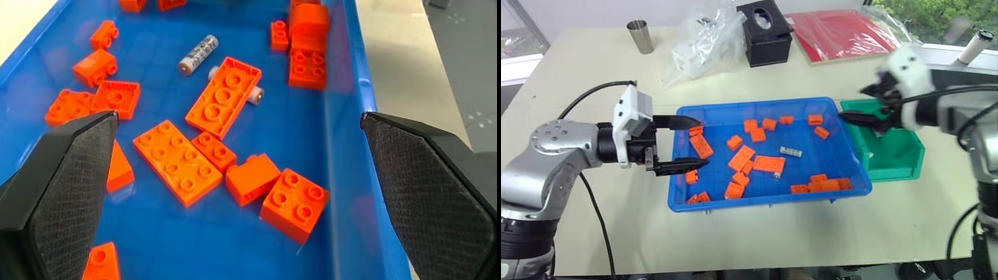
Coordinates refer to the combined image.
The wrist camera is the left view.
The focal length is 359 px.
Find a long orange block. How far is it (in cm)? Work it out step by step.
Pixel: (224, 95)
Opposite edges: (207, 85), (241, 108)
Apparent size = √((241 - 207)² + (108 - 85)²) = 41 px
Real size ≈ 3.2 cm
Distance from the camera = focal length × real size / apparent size = 359 × 3.2 / 41 = 28.0 cm
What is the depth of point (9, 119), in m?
0.225
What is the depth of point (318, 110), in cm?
27.6
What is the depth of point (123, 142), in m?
0.256
